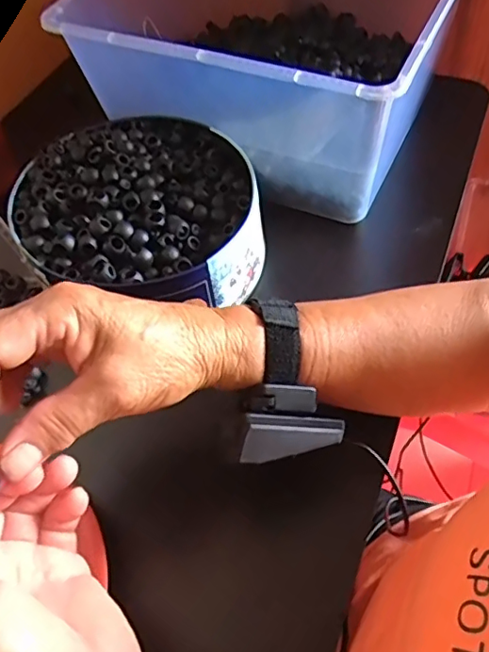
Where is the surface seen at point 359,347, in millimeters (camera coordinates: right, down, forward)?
(67, 12, 312)

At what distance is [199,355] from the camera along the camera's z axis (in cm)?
28.1

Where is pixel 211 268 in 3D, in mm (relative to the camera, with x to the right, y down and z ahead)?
(-22, -40, 385)

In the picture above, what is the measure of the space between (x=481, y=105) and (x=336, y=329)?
405 mm

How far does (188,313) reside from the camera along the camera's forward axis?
29.0 cm

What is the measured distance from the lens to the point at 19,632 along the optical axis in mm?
210

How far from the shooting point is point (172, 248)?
39.9 cm

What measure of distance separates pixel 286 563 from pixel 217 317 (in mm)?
203

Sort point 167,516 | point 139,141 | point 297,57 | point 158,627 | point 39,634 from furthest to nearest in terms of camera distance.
point 297,57, point 139,141, point 167,516, point 158,627, point 39,634

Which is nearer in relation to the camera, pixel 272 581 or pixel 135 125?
pixel 272 581

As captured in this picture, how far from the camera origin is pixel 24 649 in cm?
20.7

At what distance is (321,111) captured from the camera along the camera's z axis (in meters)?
0.39

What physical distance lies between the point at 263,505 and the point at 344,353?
0.16 m

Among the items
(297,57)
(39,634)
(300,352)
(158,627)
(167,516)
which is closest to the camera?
(39,634)

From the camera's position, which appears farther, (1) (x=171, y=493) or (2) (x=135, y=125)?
(2) (x=135, y=125)

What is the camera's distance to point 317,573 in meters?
0.38

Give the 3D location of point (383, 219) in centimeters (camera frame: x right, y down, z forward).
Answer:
(12.7, -9.7, 49.3)

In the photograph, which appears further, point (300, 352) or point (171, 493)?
point (171, 493)

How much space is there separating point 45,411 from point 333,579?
0.24 m

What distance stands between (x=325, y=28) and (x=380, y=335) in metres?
0.41

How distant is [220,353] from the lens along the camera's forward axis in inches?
11.33

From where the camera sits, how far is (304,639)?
0.36 meters

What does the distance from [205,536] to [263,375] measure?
0.529 feet
